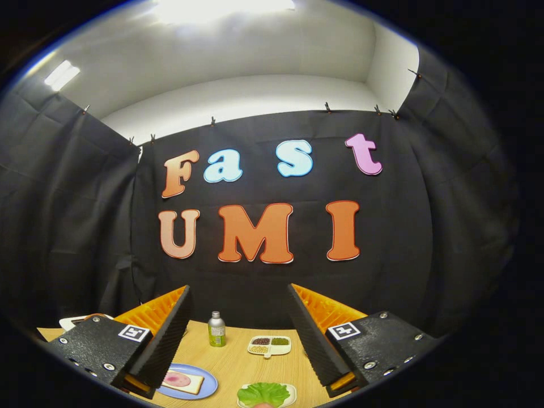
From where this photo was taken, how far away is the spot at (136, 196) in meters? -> ~1.150 m
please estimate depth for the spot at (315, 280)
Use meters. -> ~0.779 m
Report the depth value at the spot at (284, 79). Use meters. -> ~1.769 m
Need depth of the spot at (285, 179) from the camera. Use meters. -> ~0.965 m
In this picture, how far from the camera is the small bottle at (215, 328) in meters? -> ~0.486 m
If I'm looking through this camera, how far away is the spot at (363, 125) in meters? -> ~1.019 m
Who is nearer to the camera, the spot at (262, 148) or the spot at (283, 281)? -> the spot at (283, 281)
